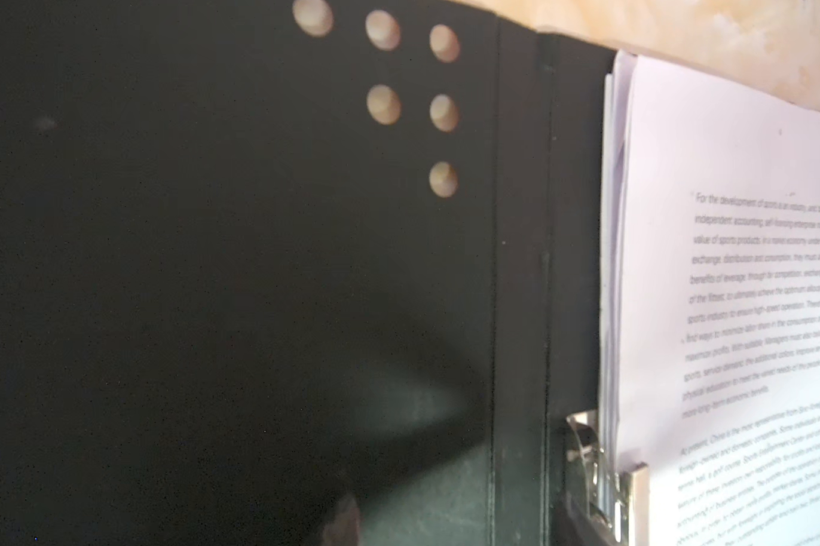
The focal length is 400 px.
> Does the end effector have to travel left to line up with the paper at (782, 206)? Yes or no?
no
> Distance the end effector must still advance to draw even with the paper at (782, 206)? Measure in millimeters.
Estimated 96 mm.
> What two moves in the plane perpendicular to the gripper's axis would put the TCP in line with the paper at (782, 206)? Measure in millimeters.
You'd move 136 mm to the right and 42 mm up.
